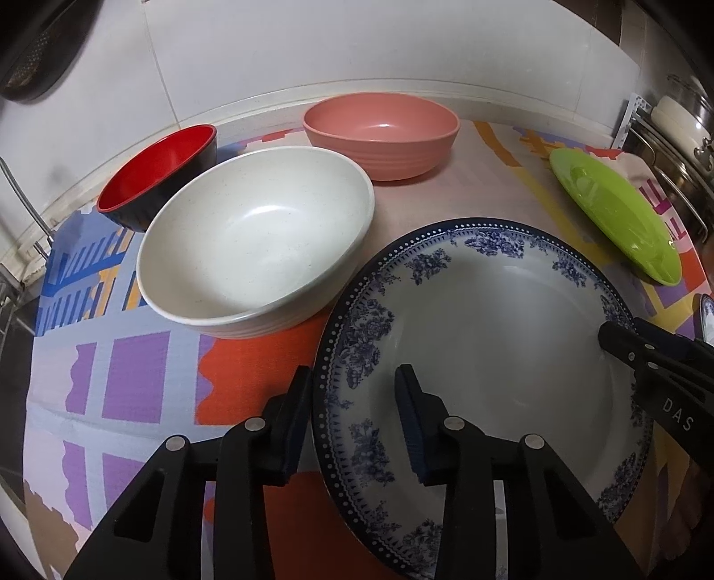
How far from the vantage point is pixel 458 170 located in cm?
21.3

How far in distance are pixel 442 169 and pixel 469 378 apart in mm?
181

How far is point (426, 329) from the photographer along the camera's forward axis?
133 mm

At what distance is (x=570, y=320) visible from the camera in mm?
133

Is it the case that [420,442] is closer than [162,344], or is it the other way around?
[420,442]

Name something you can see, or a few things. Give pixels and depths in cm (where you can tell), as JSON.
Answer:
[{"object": "white bowl", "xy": [259, 236], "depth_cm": 16.6}, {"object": "sink rail", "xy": [27, 205]}, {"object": "pink bowl", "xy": [384, 129], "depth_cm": 21.9}, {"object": "large blue-and-white plate", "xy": [500, 320], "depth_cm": 13.5}, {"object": "red-and-black bowl", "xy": [156, 173], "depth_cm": 18.9}]

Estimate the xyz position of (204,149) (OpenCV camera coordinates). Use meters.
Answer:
(-0.104, -0.107, 0.147)

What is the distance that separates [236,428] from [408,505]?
0.073 metres

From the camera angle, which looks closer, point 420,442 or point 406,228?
point 420,442

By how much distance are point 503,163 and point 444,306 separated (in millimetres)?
199

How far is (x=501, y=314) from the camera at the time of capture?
137 mm

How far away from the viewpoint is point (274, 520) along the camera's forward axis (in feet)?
0.294

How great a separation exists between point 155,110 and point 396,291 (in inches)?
13.05

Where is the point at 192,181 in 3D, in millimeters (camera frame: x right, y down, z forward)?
(-101, -77, 138)

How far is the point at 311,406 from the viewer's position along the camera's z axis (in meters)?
0.105

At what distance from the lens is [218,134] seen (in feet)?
0.777

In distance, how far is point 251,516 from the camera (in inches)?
1.73

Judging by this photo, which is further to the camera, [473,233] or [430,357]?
[473,233]
